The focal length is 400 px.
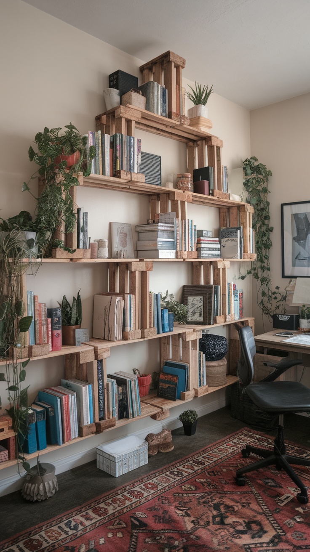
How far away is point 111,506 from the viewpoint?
7.29 feet

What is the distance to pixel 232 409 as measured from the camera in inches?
142

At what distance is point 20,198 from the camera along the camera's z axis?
2.44 m

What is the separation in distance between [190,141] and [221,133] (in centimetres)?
54

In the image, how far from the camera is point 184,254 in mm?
3078

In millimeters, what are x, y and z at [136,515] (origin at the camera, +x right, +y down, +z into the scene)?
(-101, 1291, 2141)

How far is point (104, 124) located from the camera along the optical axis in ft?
9.19

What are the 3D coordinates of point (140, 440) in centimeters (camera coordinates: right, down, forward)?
(-10, 115, 277)

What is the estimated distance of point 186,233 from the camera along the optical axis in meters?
3.12

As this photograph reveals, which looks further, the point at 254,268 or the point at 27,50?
the point at 254,268

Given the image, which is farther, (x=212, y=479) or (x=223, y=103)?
(x=223, y=103)

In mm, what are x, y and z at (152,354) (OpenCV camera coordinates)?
(-22, 645, 3264)

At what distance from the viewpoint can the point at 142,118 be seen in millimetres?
2959

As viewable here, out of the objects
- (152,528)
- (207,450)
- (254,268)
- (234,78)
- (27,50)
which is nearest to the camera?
(152,528)

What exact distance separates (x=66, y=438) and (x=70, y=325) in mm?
677

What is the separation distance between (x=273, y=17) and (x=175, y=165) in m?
1.27

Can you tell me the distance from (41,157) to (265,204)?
2534 mm

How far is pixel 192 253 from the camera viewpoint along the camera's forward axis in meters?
3.17

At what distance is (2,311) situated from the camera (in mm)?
2107

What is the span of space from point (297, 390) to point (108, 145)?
206 centimetres

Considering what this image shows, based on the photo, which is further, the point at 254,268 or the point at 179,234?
the point at 254,268

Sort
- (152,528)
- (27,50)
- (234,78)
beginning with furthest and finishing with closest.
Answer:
(234,78), (27,50), (152,528)

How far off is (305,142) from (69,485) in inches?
139
